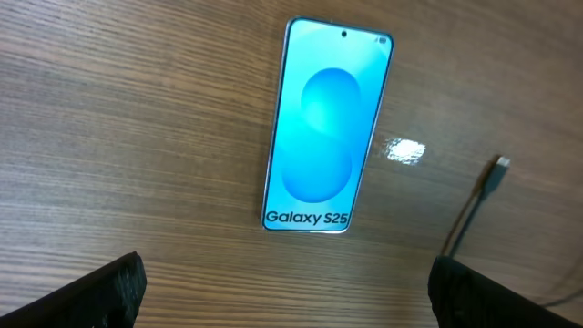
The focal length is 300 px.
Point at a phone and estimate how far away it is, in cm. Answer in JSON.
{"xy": [337, 55], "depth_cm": 18.0}
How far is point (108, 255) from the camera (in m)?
0.208
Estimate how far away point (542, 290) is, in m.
0.335
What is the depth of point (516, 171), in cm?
25.8
